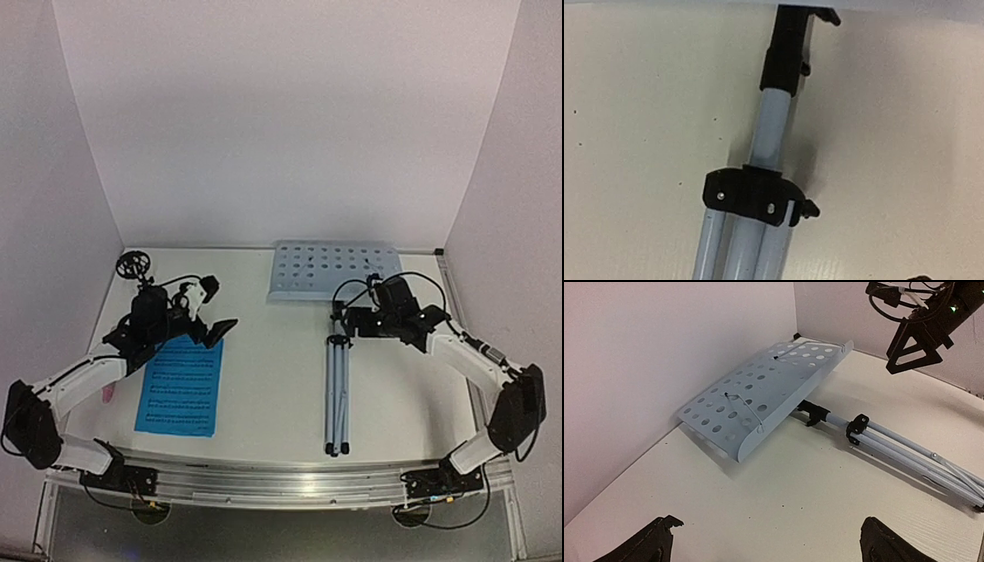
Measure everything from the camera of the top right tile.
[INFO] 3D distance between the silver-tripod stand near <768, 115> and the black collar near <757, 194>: 5.1cm
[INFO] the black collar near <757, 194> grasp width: 3.0cm
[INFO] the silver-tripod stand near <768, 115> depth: 23.5cm
